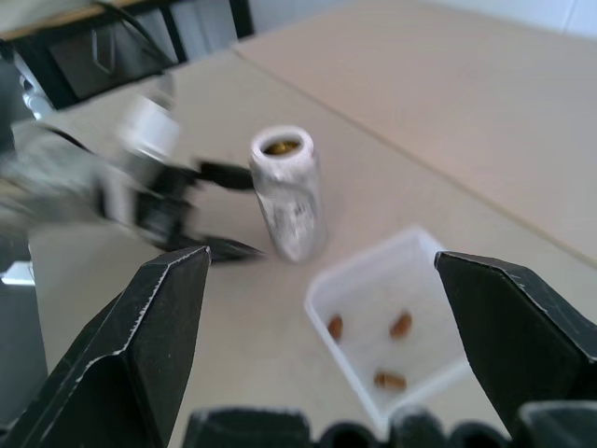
Input: How far is the box at [391, 317] from the point at [224, 256] (centimetres)? A rough figure will do. Return JSON.
Output: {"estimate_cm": 14}
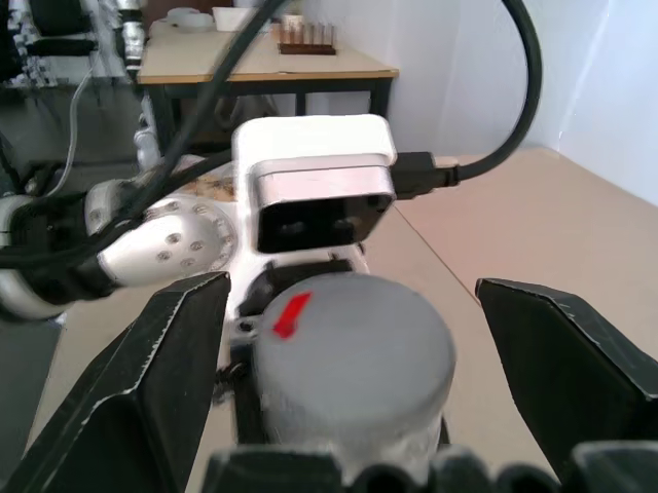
Input: How far is the lid at [350, 344] from the point at [121, 220] (centimetres)? A rough figure will do. Return JSON.
Output: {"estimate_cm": 12}
